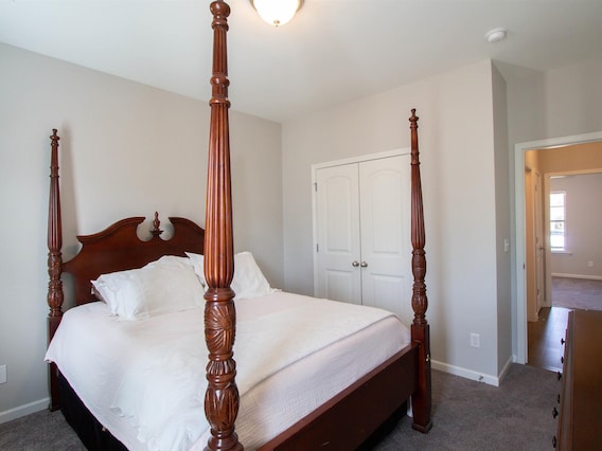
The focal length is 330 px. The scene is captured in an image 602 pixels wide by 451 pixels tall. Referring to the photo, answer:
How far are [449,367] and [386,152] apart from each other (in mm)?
2015

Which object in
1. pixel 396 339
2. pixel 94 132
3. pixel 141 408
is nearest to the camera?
pixel 141 408

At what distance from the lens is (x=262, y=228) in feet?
12.7

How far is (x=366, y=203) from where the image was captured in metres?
3.36

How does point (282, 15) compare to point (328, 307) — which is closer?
point (282, 15)

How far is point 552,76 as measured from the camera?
9.07 feet

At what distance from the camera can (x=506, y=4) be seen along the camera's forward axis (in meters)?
1.92

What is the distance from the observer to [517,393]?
2483 millimetres

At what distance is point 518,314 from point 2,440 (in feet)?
12.9

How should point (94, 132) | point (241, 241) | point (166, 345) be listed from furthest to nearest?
1. point (241, 241)
2. point (94, 132)
3. point (166, 345)

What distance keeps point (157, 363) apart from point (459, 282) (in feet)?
7.86

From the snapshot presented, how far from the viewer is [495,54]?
2.49 m

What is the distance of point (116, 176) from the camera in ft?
8.96

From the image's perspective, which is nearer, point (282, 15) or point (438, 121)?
point (282, 15)

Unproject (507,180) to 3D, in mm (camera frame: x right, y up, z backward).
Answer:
(1821, 398, -2918)

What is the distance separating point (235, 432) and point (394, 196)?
2.50m

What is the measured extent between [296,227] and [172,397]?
2.89 metres

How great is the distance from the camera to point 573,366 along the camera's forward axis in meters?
1.01

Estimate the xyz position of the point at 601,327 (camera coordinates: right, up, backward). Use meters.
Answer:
(1.23, -0.42, -1.35)

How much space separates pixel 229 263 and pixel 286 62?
2125 mm

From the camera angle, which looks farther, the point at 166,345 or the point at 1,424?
the point at 1,424

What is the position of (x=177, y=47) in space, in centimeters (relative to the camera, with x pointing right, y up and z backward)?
(-86, 124, -233)

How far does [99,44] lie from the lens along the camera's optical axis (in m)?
2.29
